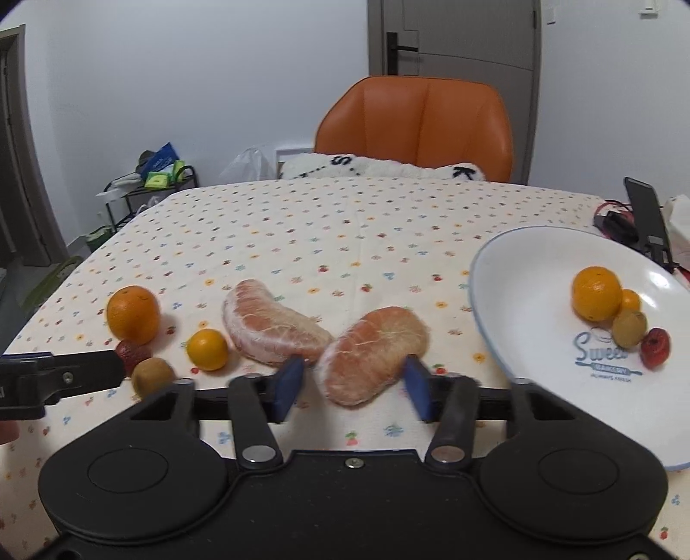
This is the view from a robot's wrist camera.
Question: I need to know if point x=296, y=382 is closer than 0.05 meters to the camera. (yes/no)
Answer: no

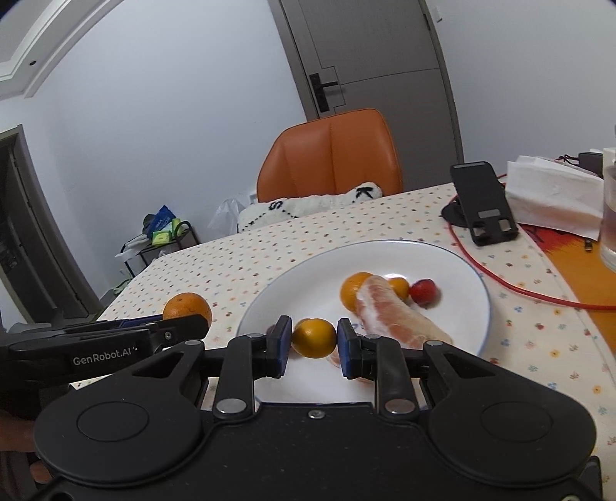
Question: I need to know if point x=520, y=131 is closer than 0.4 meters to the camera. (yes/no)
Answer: no

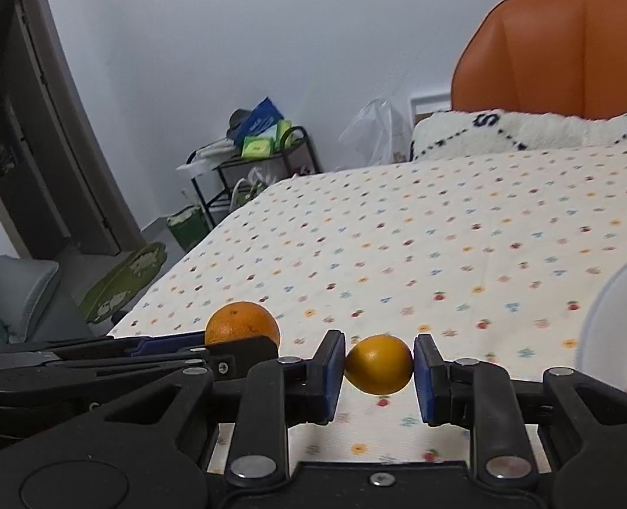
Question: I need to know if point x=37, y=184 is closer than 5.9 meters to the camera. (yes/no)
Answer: yes

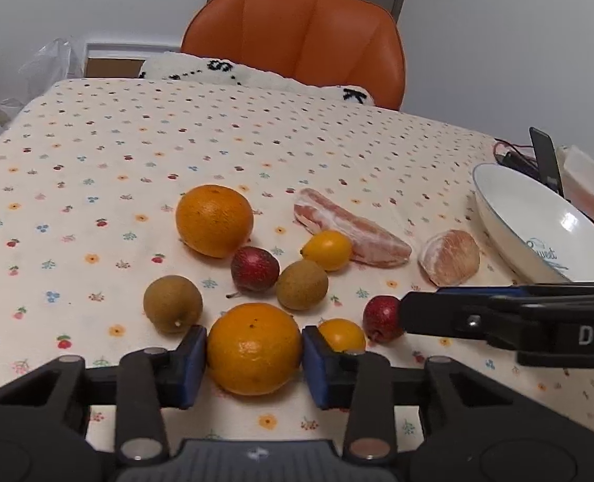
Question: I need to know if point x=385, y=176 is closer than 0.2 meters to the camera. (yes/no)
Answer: no

